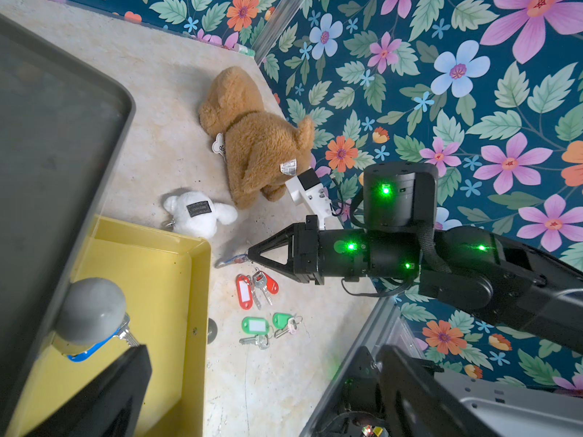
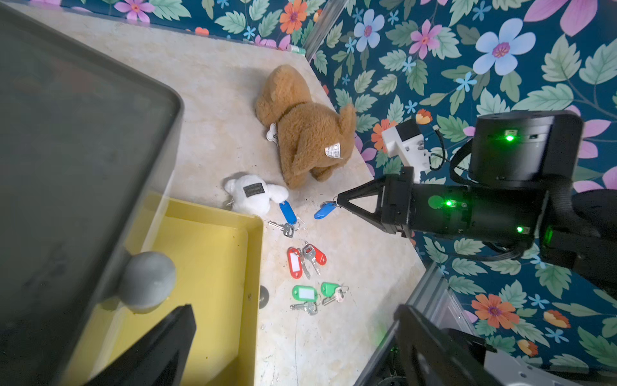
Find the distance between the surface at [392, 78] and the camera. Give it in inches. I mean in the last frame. 22.8 in.
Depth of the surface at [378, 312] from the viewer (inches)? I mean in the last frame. 17.3 in.
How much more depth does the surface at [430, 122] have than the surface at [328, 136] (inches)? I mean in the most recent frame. 7.3 in.
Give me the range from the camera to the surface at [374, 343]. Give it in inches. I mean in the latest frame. 15.9 in.
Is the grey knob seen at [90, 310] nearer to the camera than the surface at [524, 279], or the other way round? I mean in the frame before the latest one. The grey knob seen at [90, 310].
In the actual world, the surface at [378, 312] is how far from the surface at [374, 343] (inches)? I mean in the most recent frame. 2.1 in.
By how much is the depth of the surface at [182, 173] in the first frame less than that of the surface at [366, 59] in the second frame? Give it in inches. 9.3 in.
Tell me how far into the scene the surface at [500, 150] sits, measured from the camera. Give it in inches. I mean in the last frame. 7.5 in.
